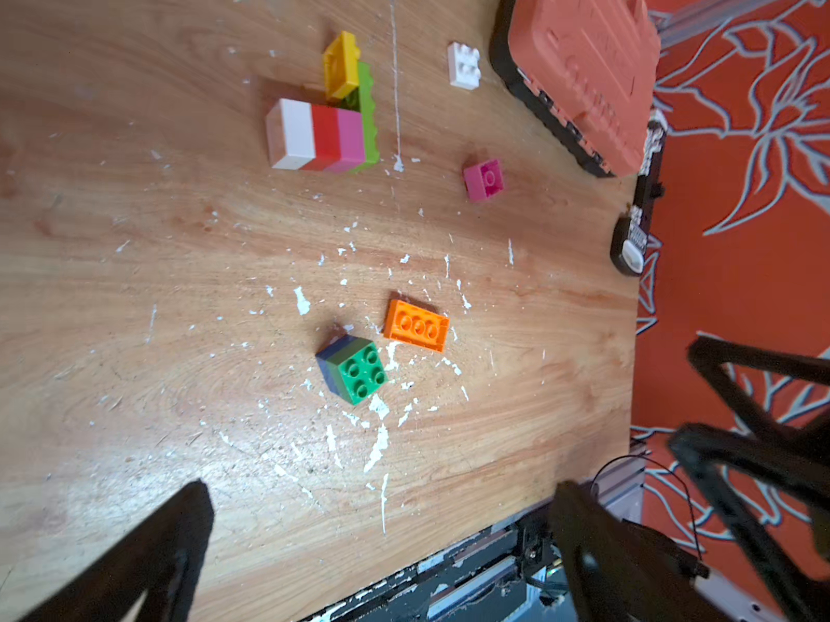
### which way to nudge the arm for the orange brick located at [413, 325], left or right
right

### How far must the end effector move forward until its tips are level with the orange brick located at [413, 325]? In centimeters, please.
approx. 20.0 cm

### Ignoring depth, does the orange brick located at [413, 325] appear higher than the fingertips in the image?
yes

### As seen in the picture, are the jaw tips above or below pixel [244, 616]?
above

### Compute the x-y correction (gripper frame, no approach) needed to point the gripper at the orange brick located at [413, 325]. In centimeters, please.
right by 3.0 cm and down by 6.7 cm

